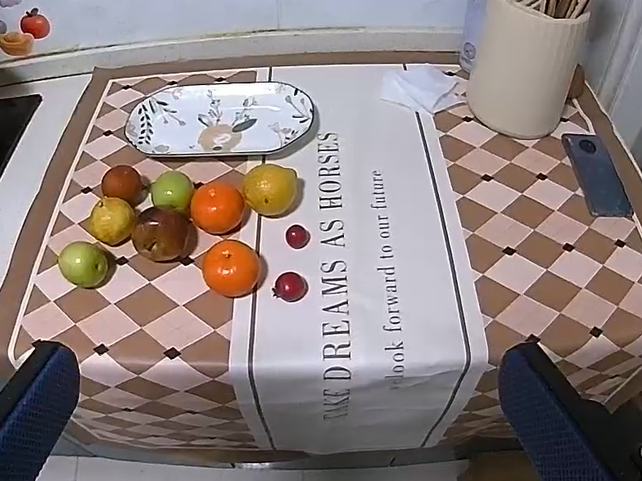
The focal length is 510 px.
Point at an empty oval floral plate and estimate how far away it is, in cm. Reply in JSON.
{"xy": [220, 118], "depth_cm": 75.5}
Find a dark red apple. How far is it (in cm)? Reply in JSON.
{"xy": [162, 235], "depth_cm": 56.5}
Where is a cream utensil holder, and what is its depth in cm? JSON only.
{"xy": [528, 71], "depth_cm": 61.7}
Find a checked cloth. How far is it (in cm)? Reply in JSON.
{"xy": [145, 381], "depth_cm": 52.2}
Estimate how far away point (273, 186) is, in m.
0.603
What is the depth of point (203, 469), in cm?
113.2
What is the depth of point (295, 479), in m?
1.108
